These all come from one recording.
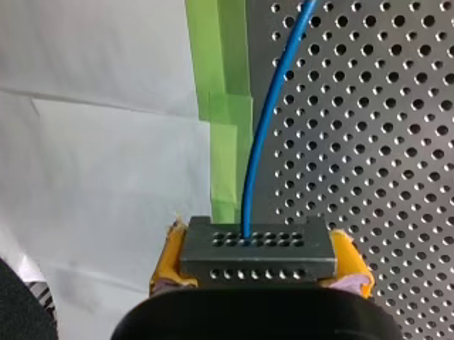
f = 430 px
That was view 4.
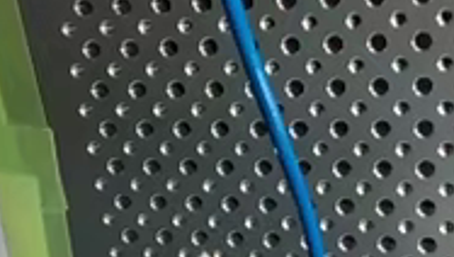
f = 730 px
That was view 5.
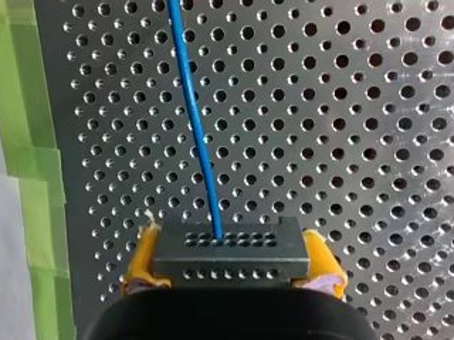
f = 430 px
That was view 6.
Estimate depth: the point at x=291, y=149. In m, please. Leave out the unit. 0.296
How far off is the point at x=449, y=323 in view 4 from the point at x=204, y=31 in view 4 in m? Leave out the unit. 0.353
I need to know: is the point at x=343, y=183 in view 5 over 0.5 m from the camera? nope
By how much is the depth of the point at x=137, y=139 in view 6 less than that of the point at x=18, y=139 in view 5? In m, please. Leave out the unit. 0.087
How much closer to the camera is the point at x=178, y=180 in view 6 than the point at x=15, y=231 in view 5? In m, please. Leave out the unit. 0.107
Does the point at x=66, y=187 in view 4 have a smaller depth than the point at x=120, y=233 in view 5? nope
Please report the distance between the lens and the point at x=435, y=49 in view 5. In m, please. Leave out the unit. 0.318
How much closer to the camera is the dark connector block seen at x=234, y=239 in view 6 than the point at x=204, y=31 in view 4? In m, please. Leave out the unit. 0.237
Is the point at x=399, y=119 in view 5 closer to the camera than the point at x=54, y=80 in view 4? yep
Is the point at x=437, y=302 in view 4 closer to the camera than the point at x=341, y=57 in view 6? nope
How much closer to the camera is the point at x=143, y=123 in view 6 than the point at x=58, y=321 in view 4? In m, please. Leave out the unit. 0.329
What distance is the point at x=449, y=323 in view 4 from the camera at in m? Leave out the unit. 0.400
